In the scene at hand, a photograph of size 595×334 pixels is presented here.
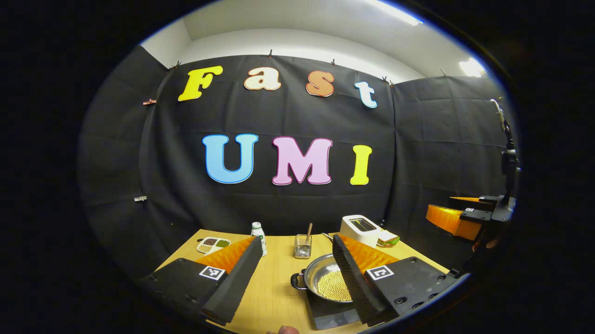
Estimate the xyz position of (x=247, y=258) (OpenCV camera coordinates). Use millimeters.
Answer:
(-40, 82, 97)

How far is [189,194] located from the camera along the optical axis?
749 mm

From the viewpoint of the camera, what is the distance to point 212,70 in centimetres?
73.3

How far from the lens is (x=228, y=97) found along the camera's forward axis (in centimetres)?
78.2

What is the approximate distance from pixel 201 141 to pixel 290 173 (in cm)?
59.5

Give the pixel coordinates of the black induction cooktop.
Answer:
[331, 311]

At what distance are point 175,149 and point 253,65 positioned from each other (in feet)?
2.809

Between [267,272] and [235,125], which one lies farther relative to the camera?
[235,125]

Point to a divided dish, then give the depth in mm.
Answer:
(214,243), 590 mm

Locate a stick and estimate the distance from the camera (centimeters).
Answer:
(309,230), 65.3 centimeters

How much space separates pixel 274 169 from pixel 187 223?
29.39 inches

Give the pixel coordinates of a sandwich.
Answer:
[389, 239]

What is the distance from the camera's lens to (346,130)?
3.093 ft

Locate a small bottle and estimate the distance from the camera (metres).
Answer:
(257,232), 0.560 metres

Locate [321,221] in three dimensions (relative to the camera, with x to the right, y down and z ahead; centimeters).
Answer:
(17.0, 39.2, 93.7)

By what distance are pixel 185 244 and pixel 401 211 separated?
1.504 metres

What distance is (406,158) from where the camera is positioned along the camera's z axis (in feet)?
3.177

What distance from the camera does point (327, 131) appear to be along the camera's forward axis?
0.920 m

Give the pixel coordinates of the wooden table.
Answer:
(274, 296)

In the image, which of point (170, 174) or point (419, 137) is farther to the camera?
point (419, 137)

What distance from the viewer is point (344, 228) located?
664mm

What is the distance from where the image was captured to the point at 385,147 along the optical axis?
100.9 cm

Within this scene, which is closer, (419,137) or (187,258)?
(187,258)
